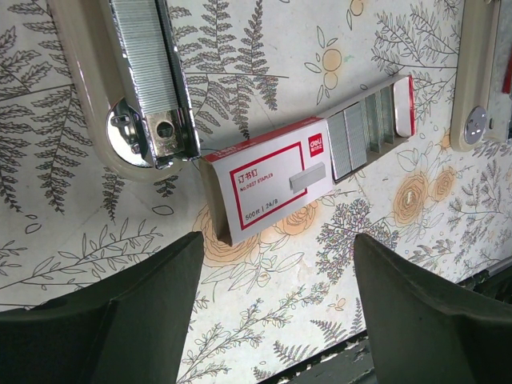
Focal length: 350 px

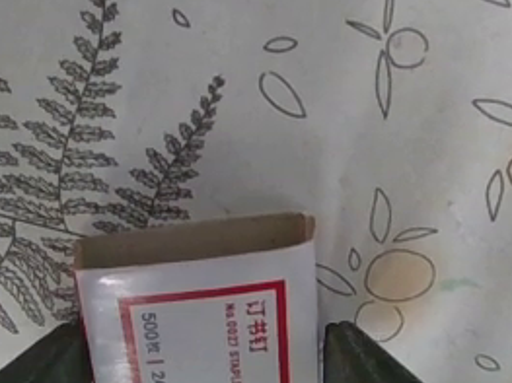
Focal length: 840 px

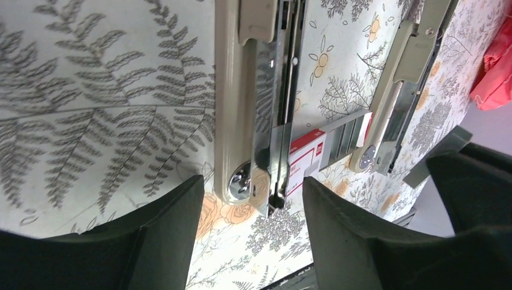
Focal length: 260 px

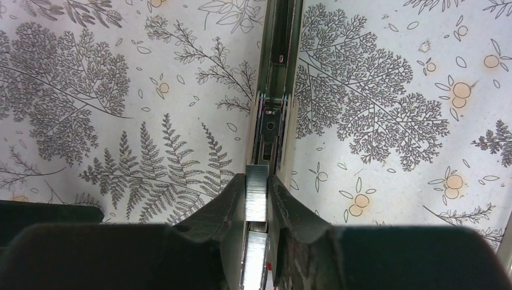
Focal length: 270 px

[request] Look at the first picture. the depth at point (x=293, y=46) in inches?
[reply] 6.2 inches.
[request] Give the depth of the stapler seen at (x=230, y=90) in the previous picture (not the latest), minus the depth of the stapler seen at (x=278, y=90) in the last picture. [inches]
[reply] -1.0 inches.
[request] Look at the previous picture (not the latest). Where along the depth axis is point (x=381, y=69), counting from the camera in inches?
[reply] 9.2 inches.
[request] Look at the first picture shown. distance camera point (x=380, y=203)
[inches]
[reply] 9.0 inches.
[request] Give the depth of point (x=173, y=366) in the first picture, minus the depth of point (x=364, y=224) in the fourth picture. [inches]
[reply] -2.7 inches.
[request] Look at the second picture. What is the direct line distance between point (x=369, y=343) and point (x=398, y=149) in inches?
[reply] 1.3 inches.
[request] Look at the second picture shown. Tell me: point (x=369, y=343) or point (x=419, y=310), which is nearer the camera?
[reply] Point (x=369, y=343).
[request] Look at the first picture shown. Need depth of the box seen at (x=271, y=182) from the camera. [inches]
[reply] 6.0 inches.
